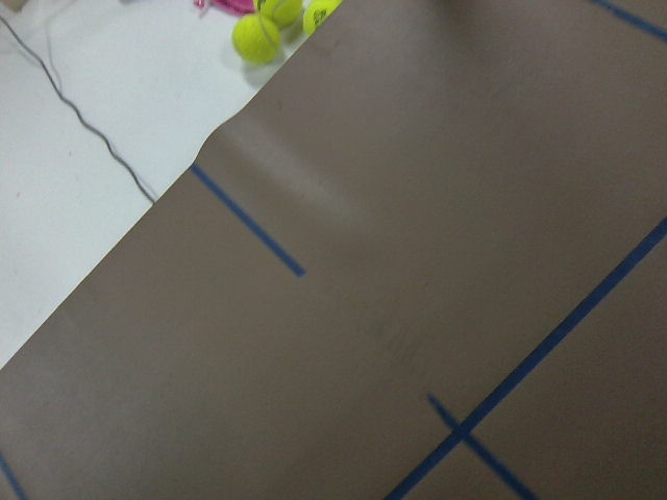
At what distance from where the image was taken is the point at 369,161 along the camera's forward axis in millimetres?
500

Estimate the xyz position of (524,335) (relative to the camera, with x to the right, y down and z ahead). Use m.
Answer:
(0.165, 0.072, 0.420)

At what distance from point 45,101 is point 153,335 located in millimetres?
516

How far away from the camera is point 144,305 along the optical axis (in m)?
0.536

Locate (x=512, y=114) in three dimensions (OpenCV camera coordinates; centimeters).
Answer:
(17.2, -13.4, 46.9)

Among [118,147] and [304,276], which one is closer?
[304,276]

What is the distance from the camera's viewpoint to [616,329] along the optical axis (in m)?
0.401

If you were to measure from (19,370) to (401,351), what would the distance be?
0.448 m

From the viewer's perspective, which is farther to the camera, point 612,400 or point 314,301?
point 314,301

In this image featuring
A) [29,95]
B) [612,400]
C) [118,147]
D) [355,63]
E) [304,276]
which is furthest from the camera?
[29,95]

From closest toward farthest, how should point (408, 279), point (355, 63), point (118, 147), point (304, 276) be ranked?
point (408, 279) < point (304, 276) < point (355, 63) < point (118, 147)

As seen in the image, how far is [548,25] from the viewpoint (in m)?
0.480

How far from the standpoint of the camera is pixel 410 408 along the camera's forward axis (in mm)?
433

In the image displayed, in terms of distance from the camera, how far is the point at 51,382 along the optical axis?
0.546 metres

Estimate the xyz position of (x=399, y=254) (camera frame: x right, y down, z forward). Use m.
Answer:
(0.063, 0.002, 0.469)

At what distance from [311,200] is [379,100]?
0.129 metres

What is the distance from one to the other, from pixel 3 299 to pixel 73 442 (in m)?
0.302

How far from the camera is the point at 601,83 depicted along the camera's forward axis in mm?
452

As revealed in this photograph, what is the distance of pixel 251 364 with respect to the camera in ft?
1.590

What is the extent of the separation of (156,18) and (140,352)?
552 mm

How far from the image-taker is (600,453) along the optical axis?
38.4 cm

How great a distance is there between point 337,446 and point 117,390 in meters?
0.250

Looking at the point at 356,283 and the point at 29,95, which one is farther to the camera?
the point at 29,95
